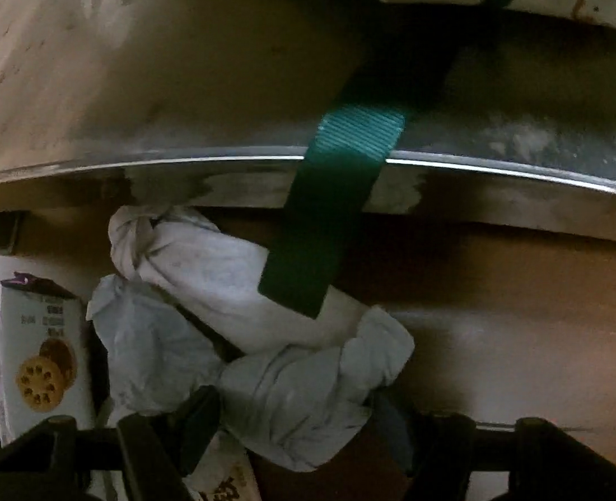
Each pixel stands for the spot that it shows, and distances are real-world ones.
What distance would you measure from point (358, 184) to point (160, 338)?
0.365ft

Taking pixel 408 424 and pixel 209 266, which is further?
pixel 209 266

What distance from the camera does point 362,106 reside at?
86 millimetres

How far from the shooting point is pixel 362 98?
0.087 metres

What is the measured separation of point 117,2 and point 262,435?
0.561ft

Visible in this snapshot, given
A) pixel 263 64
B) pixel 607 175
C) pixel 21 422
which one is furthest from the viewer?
pixel 21 422

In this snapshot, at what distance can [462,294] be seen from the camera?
0.558ft

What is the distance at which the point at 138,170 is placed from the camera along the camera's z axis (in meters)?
0.102

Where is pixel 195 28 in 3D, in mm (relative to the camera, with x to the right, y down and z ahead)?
(-32, -66, 107)

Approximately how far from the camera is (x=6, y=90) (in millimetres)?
126

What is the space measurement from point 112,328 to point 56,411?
5.1 centimetres

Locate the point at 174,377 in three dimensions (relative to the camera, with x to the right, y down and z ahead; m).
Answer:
(-0.054, 0.050, 0.157)

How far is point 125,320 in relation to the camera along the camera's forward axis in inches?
6.19

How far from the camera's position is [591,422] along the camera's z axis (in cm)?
14.3

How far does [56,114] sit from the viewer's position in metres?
0.112

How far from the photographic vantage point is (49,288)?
0.178m

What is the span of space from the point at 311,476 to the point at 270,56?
0.160 m

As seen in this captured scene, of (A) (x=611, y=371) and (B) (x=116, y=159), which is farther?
(A) (x=611, y=371)

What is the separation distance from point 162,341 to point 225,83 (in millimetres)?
107

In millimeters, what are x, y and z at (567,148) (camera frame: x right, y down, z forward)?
(57, -24, 77)

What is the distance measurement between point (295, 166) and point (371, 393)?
0.291ft

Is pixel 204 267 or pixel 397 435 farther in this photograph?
pixel 204 267

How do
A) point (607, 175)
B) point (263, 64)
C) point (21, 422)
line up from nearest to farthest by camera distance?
point (607, 175) < point (263, 64) < point (21, 422)
